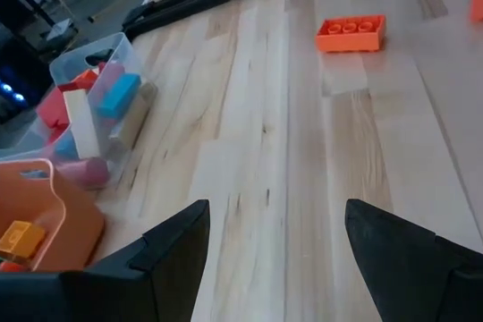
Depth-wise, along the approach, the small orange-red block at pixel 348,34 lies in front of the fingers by twenty-three centimetres.
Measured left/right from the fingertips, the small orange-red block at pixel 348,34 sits nine centimetres right.
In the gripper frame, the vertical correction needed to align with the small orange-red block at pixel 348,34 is eight centimetres up.
